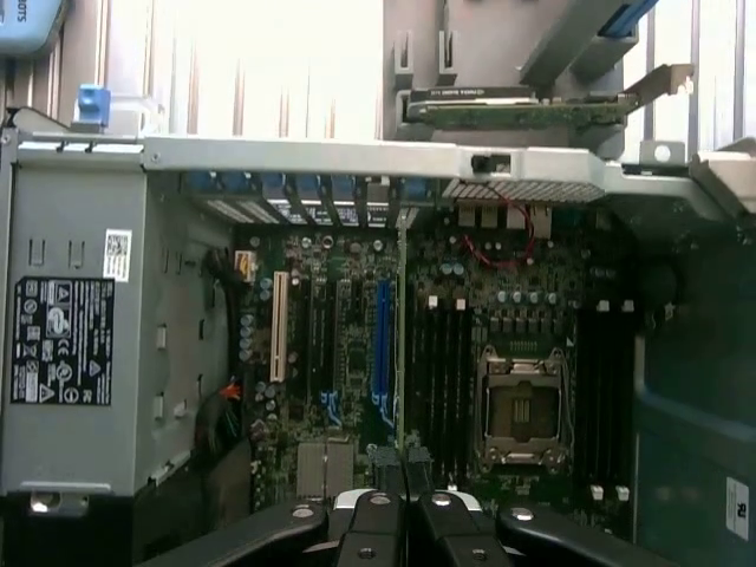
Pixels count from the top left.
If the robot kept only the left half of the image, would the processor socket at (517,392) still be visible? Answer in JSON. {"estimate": "no"}
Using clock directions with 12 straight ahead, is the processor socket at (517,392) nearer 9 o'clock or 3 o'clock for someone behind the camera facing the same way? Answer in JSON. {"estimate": "3 o'clock"}
